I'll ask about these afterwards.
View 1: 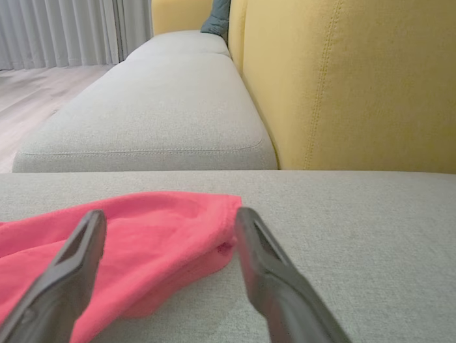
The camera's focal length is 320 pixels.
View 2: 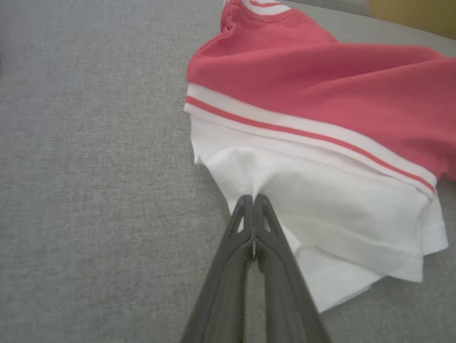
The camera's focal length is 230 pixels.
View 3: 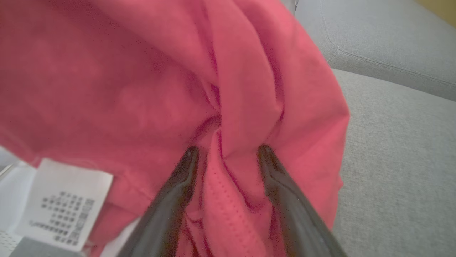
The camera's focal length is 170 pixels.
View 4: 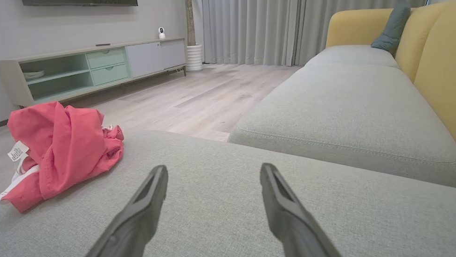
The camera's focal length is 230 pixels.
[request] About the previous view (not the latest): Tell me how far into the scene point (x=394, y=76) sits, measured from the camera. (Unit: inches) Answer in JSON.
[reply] {"result_in": 14.4}
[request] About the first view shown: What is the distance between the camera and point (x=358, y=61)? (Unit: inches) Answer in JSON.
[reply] {"result_in": 20.3}
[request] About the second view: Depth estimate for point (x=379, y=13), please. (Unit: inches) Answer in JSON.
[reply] {"result_in": 21.9}
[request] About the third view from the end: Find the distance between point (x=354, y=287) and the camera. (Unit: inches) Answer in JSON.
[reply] {"result_in": 4.4}
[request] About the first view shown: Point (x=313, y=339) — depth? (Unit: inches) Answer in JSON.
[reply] {"result_in": 2.6}
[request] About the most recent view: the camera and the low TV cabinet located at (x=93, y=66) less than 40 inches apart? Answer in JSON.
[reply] {"result": false}
